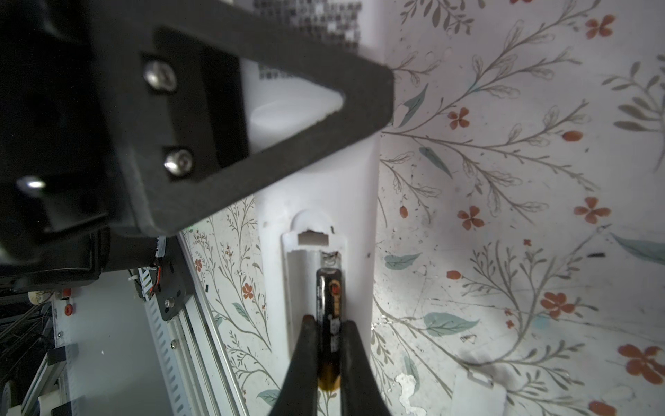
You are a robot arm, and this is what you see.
Can you see whether point x=509, y=265 or the remote control @ x=360, y=215 is farther from the camera?
Answer: Point x=509, y=265
Give me the difference in range between point x=454, y=42 and point x=369, y=321, the first being farther.
Answer: 6.0 cm
What's the depth to point x=282, y=154?
Answer: 7.1 cm
camera distance: point x=487, y=352 less than point x=91, y=379?
Answer: Yes
